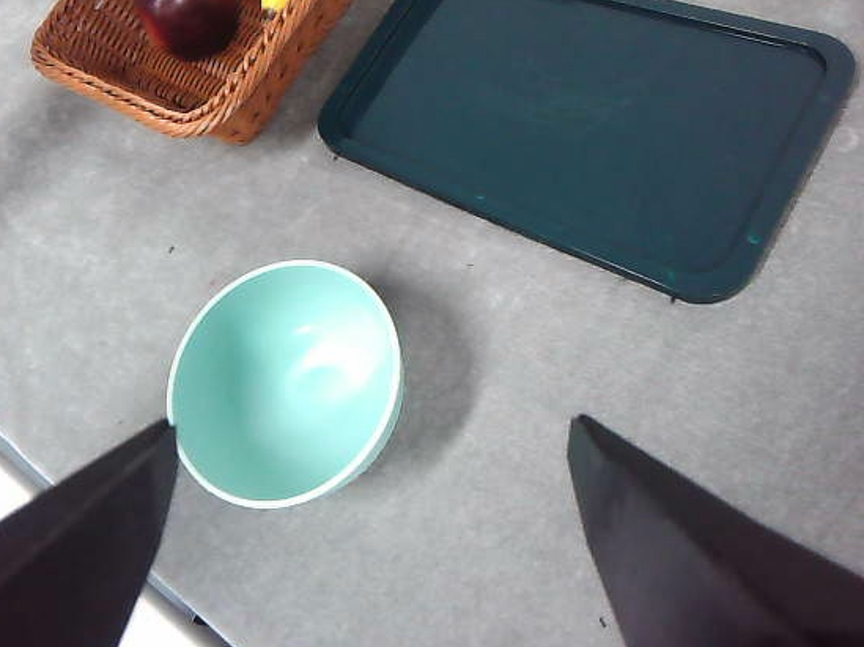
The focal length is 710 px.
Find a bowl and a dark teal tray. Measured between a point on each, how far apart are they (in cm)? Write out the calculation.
Bowl: pixel (285, 381), depth ≈ 39.2 cm
Dark teal tray: pixel (638, 131), depth ≈ 38.4 cm
Offset across the image ≈ 23.5 cm
Depth offset = 39.2 - 38.4 = 0.8 cm
Distance = √(offset across the image² + depth offset²) = √(23.5² + 0.8²) = 23.5 cm
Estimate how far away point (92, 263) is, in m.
0.48
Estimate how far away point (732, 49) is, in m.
0.39
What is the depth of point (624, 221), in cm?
36.6
